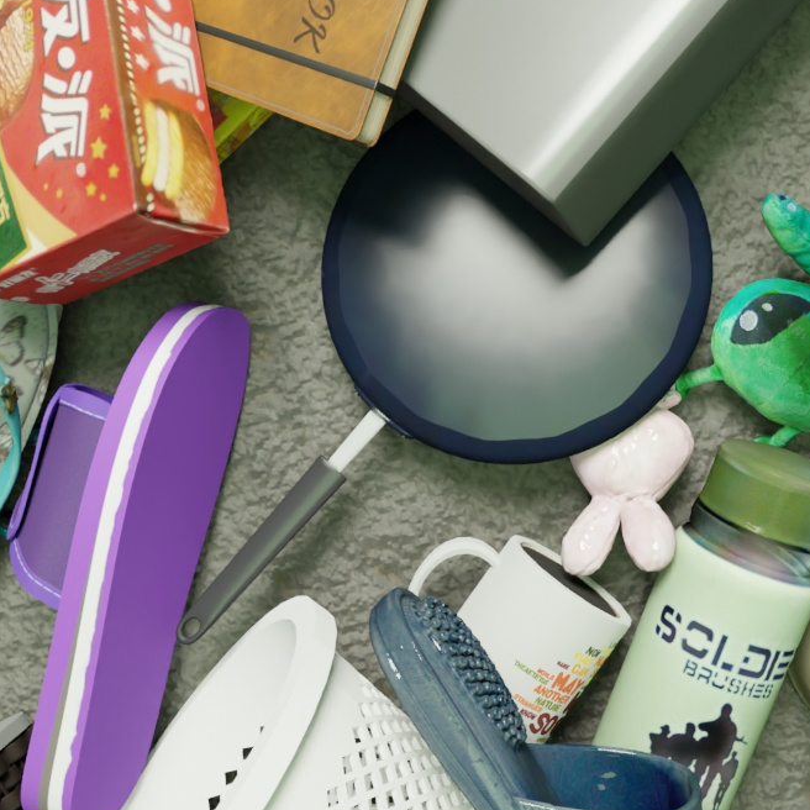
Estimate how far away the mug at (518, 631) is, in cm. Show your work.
Edges: (439, 544), (584, 690)
Physical span ≈ 10.7 cm
Span in pixels = sqrt((584 - 439)^2 + (690 - 544)^2) = 206 px
Focal length ≈ 1130 px
Distance = focal length * physical span / span in pixels = 1130 * 10.7 / 206 = 58.7 cm
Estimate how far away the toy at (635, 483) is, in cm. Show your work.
Edges: (670, 389), (651, 572)
Physical span ≈ 9.4 cm
Span in pixels = sqrt((670 - 651)^2 + (572 - 389)^2) = 184 px
Distance = focal length * physical span / span in pixels = 1130 * 9.4 / 184 = 57.7 cm
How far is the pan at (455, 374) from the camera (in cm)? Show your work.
Edges: (398, 121), (209, 628)
Physical span ≈ 27.5 cm
Span in pixels = sqrt((398 - 209)^2 + (628 - 121)^2) = 541 px
Distance = focal length * physical span / span in pixels = 1130 * 27.5 / 541 = 57.4 cm
